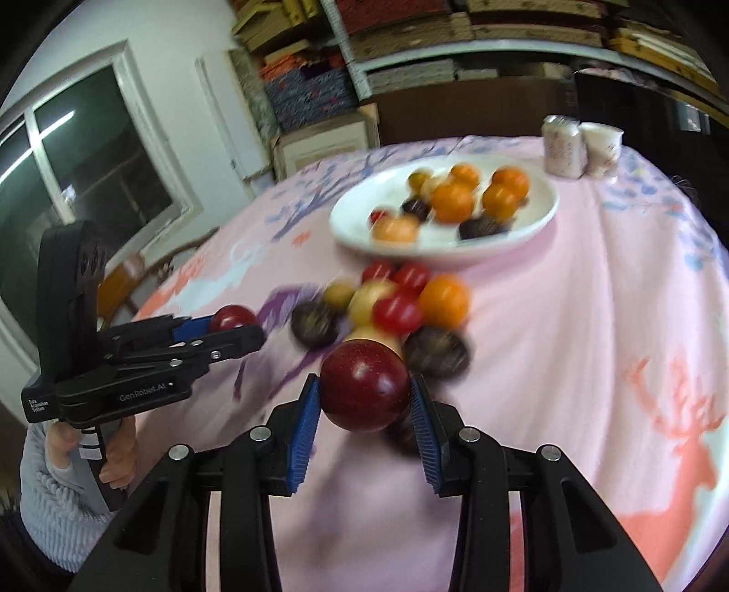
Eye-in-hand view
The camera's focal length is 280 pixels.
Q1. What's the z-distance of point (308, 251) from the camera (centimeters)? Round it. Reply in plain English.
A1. From the viewpoint of this photo, point (308, 251) is 34 cm away.

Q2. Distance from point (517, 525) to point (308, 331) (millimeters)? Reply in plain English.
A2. The straight-line distance between point (308, 331) and point (517, 525) is 188 mm.

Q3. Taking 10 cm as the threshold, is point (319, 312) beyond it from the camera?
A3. Yes.

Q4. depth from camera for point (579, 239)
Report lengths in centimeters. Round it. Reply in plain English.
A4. The distance between the lens and point (579, 239) is 21 cm.

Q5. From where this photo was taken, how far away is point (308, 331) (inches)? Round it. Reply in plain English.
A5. From the lens, point (308, 331) is about 8 in away.

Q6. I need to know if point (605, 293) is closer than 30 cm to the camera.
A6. Yes.

